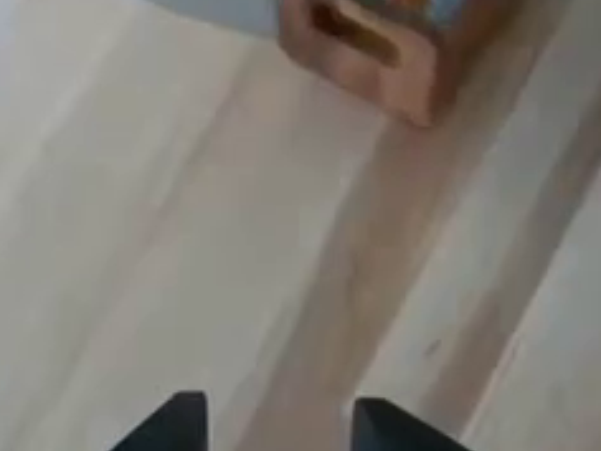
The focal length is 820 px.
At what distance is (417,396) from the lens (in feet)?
1.08

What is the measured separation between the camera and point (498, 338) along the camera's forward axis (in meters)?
0.34

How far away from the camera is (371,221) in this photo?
0.36 metres

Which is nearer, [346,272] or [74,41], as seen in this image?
[346,272]

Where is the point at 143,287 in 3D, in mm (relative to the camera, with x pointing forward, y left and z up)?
(351, 69, -27)

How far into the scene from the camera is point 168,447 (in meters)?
0.08

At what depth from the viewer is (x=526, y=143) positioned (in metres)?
0.36

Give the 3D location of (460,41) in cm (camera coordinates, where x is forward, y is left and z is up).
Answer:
(34.2, -6.2, 7.2)

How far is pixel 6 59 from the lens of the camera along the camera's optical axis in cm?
39.4

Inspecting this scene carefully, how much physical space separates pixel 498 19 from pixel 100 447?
0.25m

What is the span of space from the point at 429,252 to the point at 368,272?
1.05 inches

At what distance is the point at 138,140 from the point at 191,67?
4.3 centimetres

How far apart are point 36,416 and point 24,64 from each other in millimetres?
171

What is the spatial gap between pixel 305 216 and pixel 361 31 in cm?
7.9

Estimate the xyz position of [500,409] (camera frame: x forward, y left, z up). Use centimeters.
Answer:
(32.7, -7.8, -7.3)

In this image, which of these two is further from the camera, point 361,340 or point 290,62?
point 290,62

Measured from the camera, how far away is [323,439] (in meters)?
0.33

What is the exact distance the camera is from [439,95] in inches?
13.99

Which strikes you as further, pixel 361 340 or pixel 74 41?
pixel 74 41

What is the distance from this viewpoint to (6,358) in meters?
0.34

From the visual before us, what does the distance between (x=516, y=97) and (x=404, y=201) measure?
68mm
